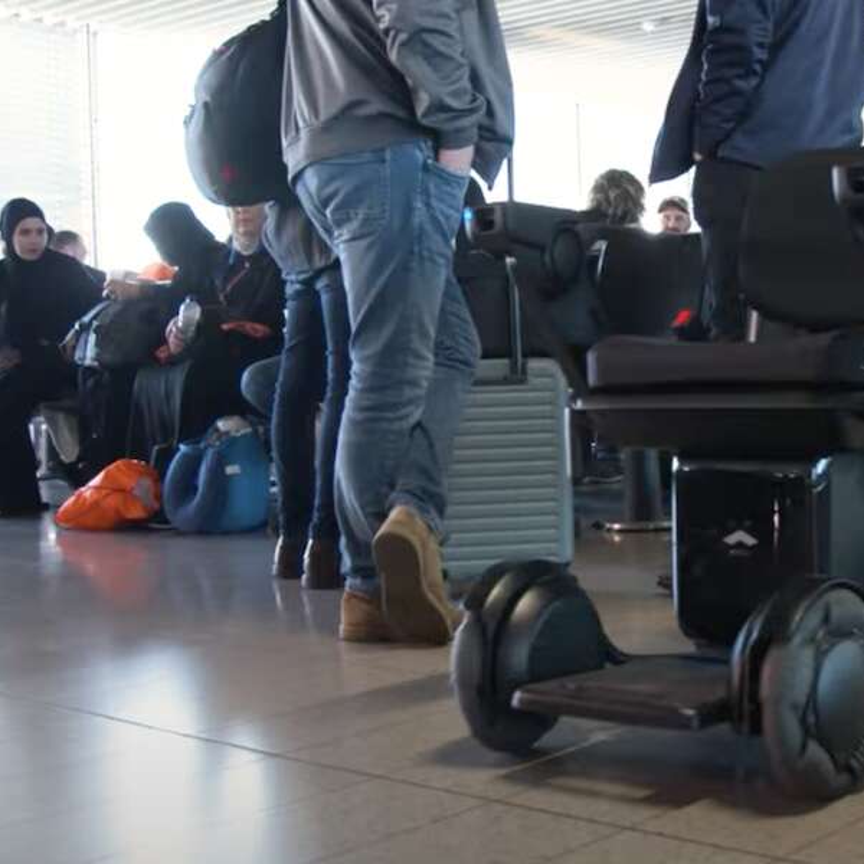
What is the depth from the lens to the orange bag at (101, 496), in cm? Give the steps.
Opposite edges: (52, 514), (159, 490)
Actual size across the view ≈ 35.2 cm
Size in pixels = √((159 − 52)² + (514 − 490)²) = 110 px
Focal length ≈ 1620 px
Depth = focal length × actual size / size in pixels = 1620 × 35.2 / 110 = 518.4 cm
